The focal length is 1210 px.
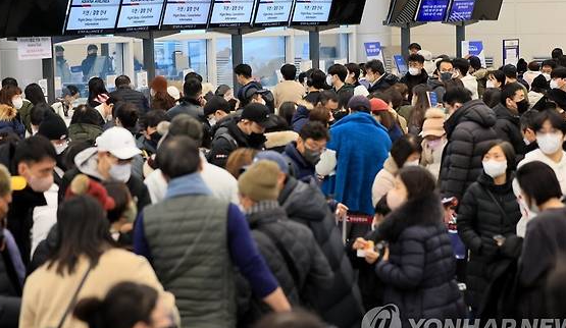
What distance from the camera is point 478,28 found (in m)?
26.2

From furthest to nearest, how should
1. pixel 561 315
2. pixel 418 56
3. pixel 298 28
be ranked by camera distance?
pixel 298 28, pixel 418 56, pixel 561 315

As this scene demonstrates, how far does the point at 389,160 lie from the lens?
25.1 feet

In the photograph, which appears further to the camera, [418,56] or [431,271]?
[418,56]

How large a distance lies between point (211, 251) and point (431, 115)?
4.37 m

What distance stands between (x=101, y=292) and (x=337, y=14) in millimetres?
13468

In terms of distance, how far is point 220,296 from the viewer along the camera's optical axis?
4924 mm

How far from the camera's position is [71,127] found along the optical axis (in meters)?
9.00

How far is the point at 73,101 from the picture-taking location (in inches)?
619

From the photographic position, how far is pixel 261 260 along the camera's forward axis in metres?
4.89

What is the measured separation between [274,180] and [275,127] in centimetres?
364

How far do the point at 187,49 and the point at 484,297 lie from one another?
15444 mm

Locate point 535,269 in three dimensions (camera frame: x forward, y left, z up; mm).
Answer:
(5423, -1132, -473)

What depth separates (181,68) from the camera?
67.4 ft

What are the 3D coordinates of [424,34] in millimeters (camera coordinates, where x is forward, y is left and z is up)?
(26773, -3132, 2873)

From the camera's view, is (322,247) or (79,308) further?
(322,247)

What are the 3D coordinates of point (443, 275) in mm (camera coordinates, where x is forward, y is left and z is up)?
(5997, -793, -553)

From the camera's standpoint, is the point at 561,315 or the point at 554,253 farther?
the point at 554,253

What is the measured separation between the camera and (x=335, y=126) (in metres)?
8.91

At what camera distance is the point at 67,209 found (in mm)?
4436

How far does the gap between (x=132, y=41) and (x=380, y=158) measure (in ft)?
37.9

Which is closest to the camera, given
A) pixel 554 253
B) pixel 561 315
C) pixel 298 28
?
pixel 561 315

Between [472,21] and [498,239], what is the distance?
51.3ft
